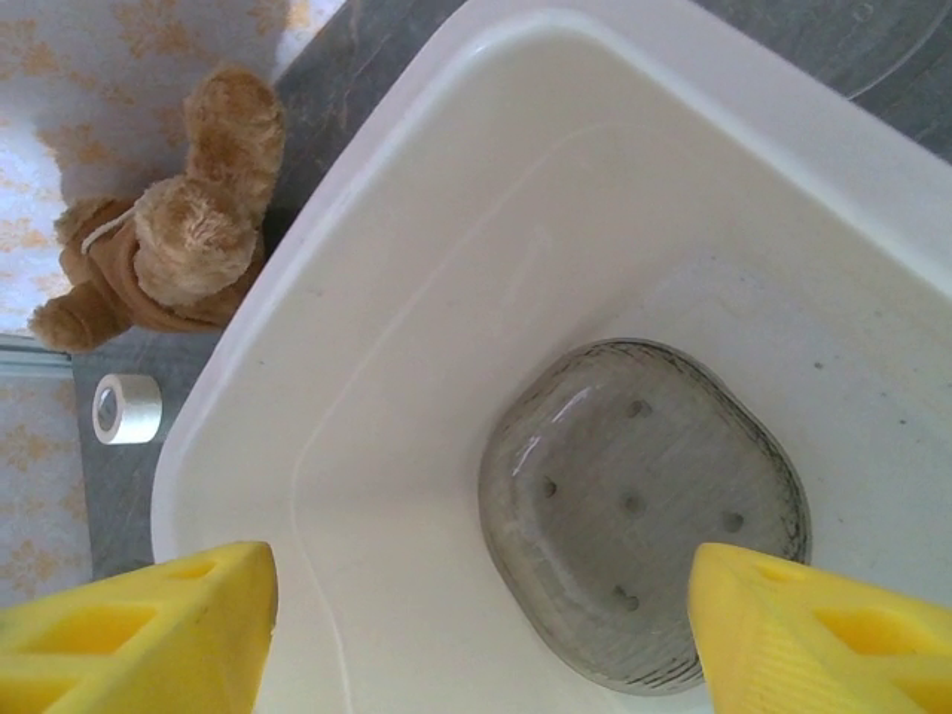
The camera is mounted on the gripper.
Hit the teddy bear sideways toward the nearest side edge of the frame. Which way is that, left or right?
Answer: Left
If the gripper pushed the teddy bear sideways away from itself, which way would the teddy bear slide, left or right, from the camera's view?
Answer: Left
